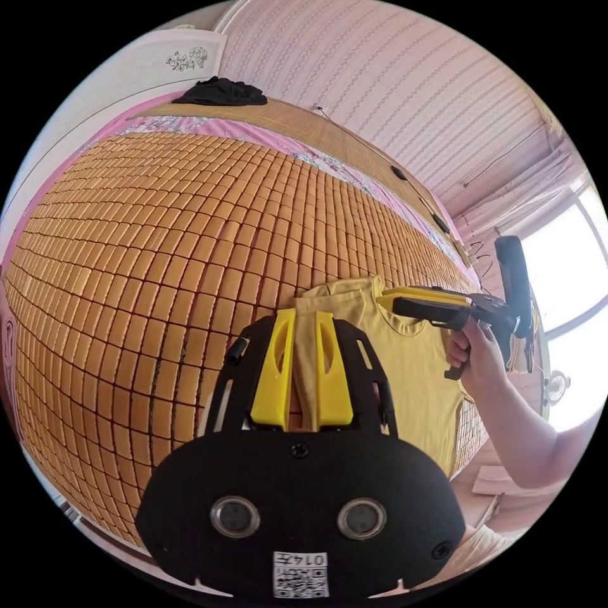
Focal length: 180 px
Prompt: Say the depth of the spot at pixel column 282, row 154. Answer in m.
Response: 0.37 m.

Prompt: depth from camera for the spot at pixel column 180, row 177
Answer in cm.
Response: 22 cm.

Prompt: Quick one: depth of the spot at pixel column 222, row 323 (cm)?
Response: 19 cm.

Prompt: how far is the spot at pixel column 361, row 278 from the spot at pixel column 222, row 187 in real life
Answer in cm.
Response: 29 cm.

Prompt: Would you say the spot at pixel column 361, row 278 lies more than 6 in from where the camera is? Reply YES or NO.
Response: YES.

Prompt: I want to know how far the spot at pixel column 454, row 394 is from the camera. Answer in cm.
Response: 33 cm.

